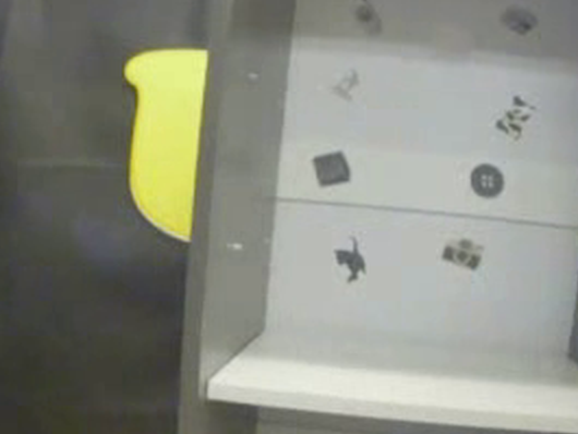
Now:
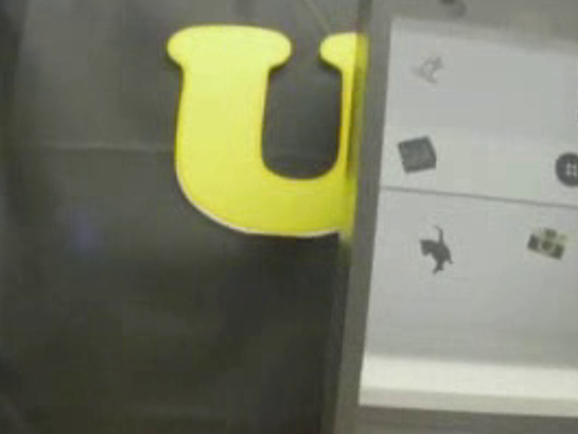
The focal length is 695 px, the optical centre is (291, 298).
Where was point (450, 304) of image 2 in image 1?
[362, 312]
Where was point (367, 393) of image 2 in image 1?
[235, 392]
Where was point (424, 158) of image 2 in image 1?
[338, 171]
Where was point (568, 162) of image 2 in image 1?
[483, 173]
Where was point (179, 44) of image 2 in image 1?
[135, 67]
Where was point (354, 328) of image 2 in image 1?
[196, 331]
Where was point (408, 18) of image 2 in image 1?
[319, 37]
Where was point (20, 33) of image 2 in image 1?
out of view
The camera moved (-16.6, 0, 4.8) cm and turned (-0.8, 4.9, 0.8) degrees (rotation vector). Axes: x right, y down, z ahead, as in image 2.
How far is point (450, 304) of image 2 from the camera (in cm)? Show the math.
Same point in image 1: (362, 312)
Lens distortion: small
With the camera's turn undone = (362, 312) rotated by (0.8, -4.9, -0.8) degrees = (302, 302)
Parallax in x = 302 − 450 = -148 px
Pixels from centre = 302 − 291 = 11 px
Depth = (focal length × move right − pixels from centre × move ahead) / parallax = (695 × (-16.6) − 11 × 4.8) / (-148) = (-11537 − 52.8) / (-148) = -11589.8 / (-148) = 78.3 cm
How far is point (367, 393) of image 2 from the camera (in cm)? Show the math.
Same point in image 1: (235, 392)
Lens distortion: too large to triangulate
Depth by eye ≈ 51.6 cm
